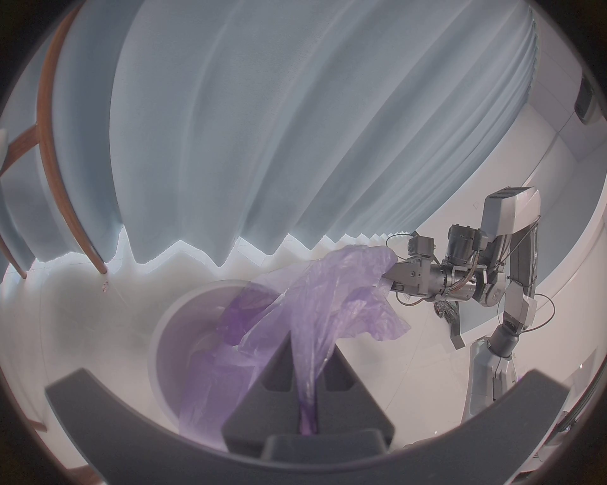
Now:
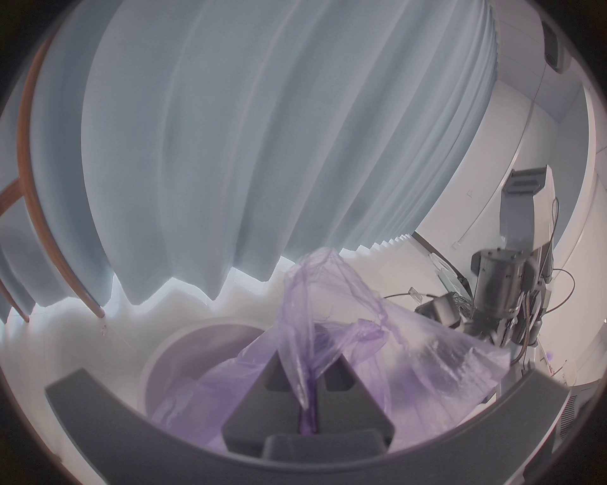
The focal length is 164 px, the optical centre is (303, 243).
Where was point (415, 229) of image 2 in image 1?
[417, 228]
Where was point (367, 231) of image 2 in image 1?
[371, 221]
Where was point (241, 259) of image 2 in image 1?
[249, 230]
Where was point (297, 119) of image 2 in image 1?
[329, 105]
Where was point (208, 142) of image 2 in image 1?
[242, 114]
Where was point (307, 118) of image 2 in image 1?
[339, 106]
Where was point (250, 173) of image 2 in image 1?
[275, 149]
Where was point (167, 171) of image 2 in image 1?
[194, 136]
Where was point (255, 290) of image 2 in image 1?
[257, 262]
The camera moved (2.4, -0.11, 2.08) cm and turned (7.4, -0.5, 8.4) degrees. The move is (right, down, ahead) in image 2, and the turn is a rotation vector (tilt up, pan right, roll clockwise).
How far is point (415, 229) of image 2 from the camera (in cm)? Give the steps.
Same point in image 1: (417, 228)
Lens distortion: too large to triangulate
Depth by eye: about 189.6 cm
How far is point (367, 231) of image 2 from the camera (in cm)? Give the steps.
Same point in image 1: (371, 221)
Lens distortion: small
With the camera's turn undone = (371, 221) rotated by (-7.4, 0.5, -8.4) degrees = (369, 233)
Shift in x = 369 - 367 = 2 px, too small to triangulate
Depth by eye: about 86.8 cm
